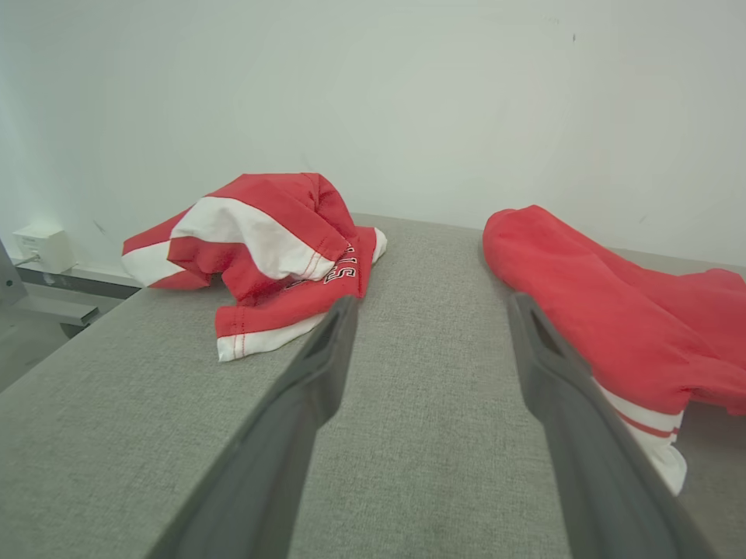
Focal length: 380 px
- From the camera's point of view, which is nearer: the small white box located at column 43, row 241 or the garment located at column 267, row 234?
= garment
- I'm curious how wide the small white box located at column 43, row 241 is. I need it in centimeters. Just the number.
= 10.3
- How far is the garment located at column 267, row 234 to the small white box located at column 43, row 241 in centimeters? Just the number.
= 82.3
